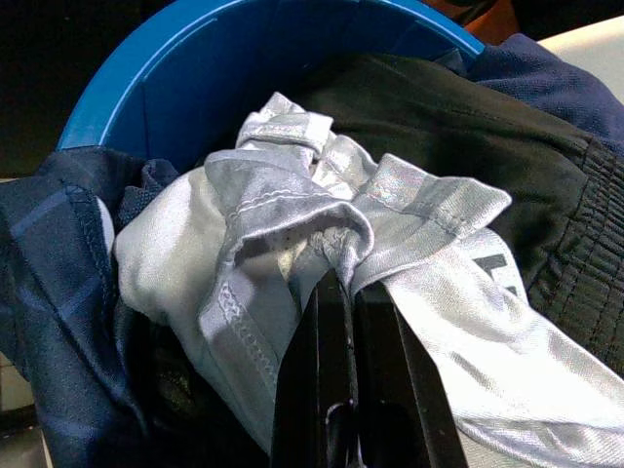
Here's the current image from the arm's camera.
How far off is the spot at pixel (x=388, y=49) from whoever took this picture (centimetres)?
24.5
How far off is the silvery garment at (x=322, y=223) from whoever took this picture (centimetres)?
11.2
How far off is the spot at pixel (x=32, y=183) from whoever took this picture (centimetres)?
12.6
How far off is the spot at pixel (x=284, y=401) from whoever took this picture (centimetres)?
6.8
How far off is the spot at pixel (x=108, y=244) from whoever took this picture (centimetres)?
13.6
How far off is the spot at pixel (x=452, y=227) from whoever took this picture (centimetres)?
10.6
